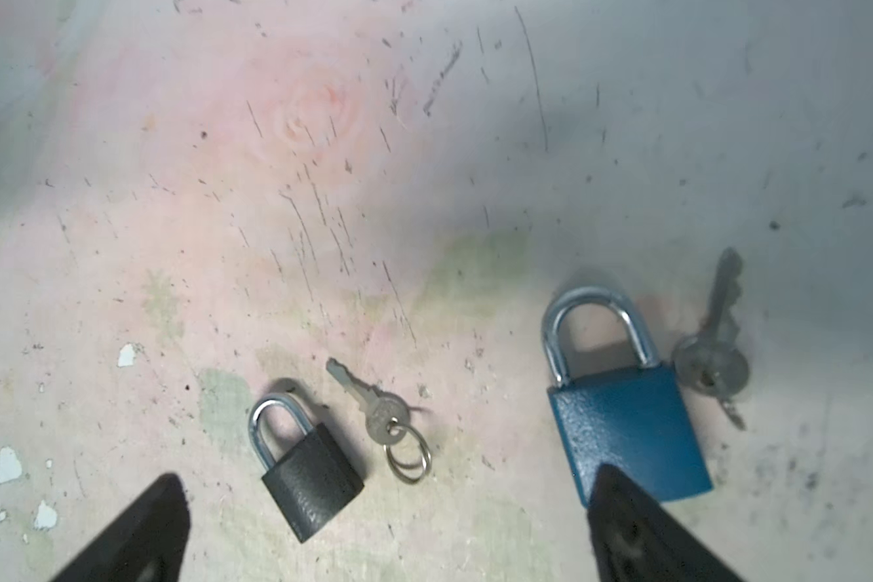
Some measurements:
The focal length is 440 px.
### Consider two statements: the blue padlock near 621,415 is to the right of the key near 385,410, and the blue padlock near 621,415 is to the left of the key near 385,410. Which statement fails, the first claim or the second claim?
the second claim

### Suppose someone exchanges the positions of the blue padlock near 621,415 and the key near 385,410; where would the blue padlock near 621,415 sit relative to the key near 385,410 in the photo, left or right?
left

